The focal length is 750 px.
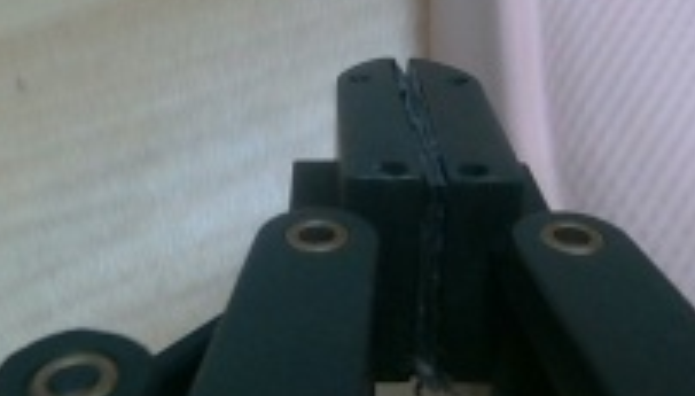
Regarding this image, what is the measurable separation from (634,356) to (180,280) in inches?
2.90

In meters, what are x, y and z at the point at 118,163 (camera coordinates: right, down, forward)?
(-0.037, -0.006, 0.121)

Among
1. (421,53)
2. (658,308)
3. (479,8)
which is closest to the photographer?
(658,308)

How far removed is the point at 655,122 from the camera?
0.421ft

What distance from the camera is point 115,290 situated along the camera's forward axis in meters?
0.116

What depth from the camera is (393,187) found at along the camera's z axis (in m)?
0.081

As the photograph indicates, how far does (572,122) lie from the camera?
0.126m

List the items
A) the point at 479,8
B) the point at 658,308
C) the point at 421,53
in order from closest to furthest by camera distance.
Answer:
1. the point at 658,308
2. the point at 479,8
3. the point at 421,53

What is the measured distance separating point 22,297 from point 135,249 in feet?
0.059

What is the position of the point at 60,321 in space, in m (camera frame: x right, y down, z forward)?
(-0.044, 0.019, 0.115)

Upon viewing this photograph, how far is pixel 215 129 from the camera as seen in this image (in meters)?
0.124

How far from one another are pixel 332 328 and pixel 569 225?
0.030 metres

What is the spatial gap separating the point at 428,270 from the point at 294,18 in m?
0.063

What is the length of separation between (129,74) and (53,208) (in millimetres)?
25

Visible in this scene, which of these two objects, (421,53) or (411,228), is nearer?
(411,228)

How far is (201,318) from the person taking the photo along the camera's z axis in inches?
4.57

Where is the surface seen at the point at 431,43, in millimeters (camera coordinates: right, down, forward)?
(15, -28, 132)

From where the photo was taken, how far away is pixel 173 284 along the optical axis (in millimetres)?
116

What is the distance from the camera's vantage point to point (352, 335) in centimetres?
6.4

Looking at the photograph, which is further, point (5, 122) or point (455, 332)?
point (5, 122)

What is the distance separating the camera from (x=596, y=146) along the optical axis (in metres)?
0.124

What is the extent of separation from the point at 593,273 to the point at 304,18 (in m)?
0.076
